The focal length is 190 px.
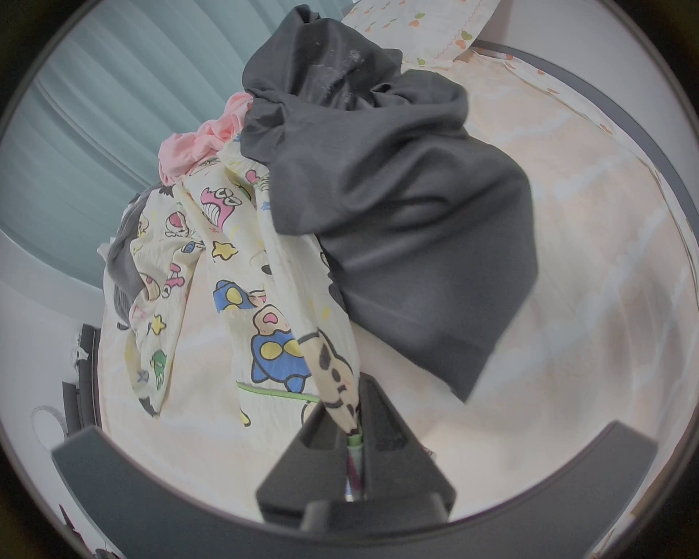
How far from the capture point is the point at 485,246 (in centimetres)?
7.1

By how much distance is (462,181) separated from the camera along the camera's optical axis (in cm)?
6.8

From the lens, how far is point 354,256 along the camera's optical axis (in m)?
0.090

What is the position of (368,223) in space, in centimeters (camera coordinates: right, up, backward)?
(0.9, 2.5, -8.2)

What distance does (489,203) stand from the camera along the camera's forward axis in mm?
69

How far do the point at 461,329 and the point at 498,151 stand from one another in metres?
0.090

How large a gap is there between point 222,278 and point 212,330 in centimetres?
5.9

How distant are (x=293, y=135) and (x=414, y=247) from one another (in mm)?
77

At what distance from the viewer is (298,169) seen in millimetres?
73

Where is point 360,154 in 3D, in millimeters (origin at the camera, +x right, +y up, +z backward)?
(5, 48, -65)

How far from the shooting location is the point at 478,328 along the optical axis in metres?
0.069

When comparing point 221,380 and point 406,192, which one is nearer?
point 406,192

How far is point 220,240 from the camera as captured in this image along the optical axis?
4.74 inches

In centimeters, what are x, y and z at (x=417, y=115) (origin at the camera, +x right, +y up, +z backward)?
(2.8, 6.8, -6.0)

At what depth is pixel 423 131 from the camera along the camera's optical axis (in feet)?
0.212

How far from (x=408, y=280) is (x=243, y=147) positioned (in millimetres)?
155

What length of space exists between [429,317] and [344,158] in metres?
0.075

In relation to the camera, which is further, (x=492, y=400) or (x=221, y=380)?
(x=221, y=380)

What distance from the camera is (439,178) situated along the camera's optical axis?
0.226 feet

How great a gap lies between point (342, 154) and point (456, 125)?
2.28 inches

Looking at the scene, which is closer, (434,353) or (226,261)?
(434,353)
